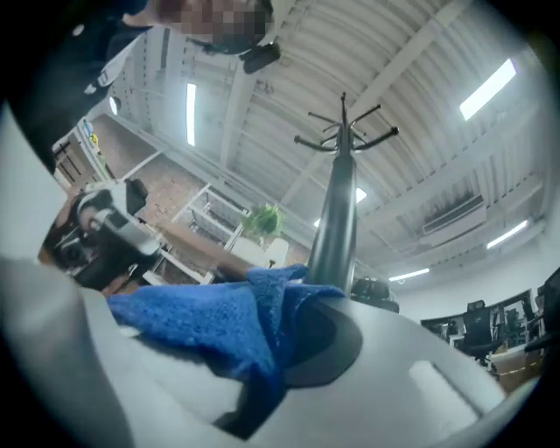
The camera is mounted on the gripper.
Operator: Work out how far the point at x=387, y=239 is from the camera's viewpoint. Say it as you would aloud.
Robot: Two hundred eighty-three centimetres
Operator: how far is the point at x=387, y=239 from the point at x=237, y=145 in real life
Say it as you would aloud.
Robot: Four hundred twenty-three centimetres
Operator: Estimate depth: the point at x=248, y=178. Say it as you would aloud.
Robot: Three hundred twenty-five centimetres
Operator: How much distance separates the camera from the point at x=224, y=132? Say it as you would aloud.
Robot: Two hundred six centimetres
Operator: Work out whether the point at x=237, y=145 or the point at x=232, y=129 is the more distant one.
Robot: The point at x=237, y=145
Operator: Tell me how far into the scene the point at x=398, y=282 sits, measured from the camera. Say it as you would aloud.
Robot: Two hundred ninety-nine centimetres
